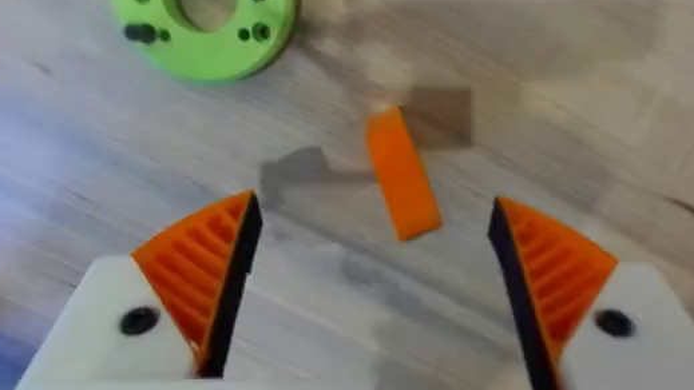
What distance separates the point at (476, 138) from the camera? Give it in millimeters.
279 mm from the camera.
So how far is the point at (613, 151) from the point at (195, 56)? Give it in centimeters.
About 23.7 cm.
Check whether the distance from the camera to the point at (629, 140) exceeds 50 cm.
no
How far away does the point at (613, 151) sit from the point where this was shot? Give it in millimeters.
It's roughly 277 mm from the lens.
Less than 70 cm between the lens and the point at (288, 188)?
yes
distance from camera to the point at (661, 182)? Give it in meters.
Roughly 0.281 m from the viewpoint.
